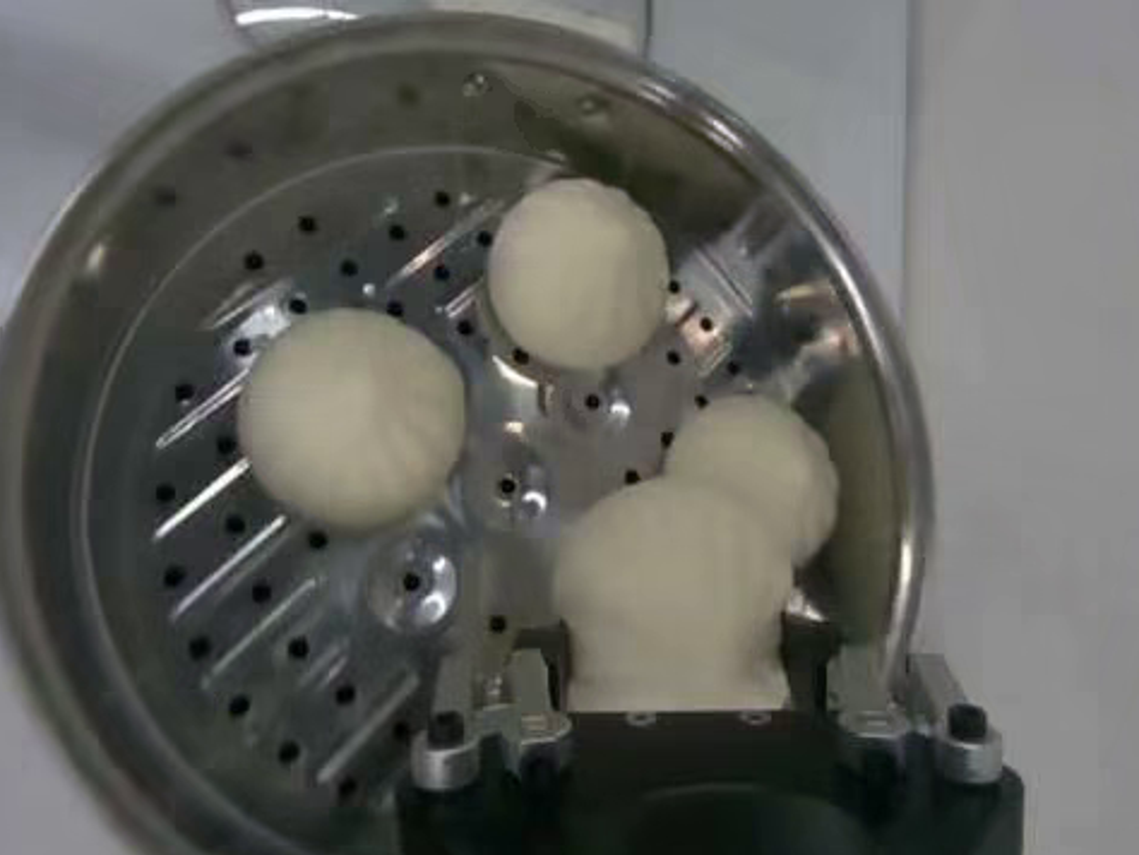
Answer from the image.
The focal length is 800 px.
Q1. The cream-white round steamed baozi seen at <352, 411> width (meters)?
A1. approximately 0.070 meters

